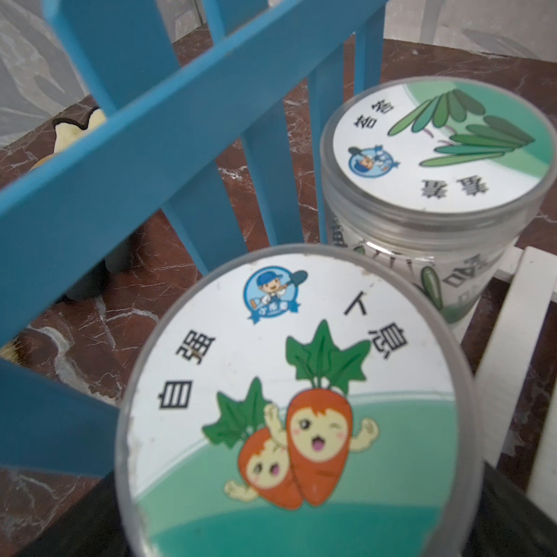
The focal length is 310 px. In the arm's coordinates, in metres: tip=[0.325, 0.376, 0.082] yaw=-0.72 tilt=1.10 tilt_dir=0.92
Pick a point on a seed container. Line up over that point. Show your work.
Seed container: pixel (290, 400)
Spot straight below the gripper: (304, 459)
Gap right in the image ≈ 0.002 m
Gap up in the image ≈ 0.006 m
Image right, in the arm's axes = (cos(yaw), sin(yaw)) = (cos(-0.72), sin(-0.72)) = (0.752, -0.659)
Image up, in the arm's axes = (-sin(yaw), cos(yaw)) = (0.659, 0.752)
Move = gap right × image right + gap up × image up = 0.002 × (0.752, -0.659) + 0.006 × (0.659, 0.752) = (0.005, 0.003) m
New position = tip + move = (0.325, 0.376) + (0.005, 0.003) = (0.330, 0.379) m
Length of the move = √(0.005² + 0.003²) = 0.006 m
Already lined up (within 0.02 m)? 0.006 < 0.02, so yes
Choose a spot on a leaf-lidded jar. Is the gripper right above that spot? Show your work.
Leaf-lidded jar: pixel (440, 144)
Spot straight below the gripper: (304, 459)
Gap right in the image ≈ 0.055 m
Gap up in the image ≈ 0.090 m
Image right, in the arm's axes = (cos(yaw), sin(yaw)) = (cos(-0.72), sin(-0.72)) = (0.752, -0.659)
Image up, in the arm's axes = (-sin(yaw), cos(yaw)) = (0.659, 0.752)
Move = gap right × image right + gap up × image up = 0.055 × (0.752, -0.659) + 0.090 × (0.659, 0.752) = (0.101, 0.031) m
New position = tip + move = (0.325, 0.376) + (0.101, 0.031) = (0.426, 0.407) m
Length of the move = √(0.101² + 0.031²) = 0.106 m
Lined up (within 0.02 m)? 0.106 ≥ 0.02, so no
